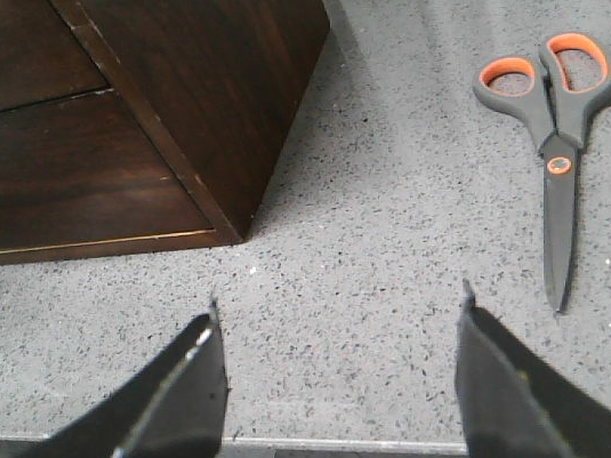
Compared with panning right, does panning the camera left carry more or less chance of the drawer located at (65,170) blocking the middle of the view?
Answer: more
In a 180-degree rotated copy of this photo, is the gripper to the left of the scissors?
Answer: no
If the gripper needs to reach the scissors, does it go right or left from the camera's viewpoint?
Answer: right
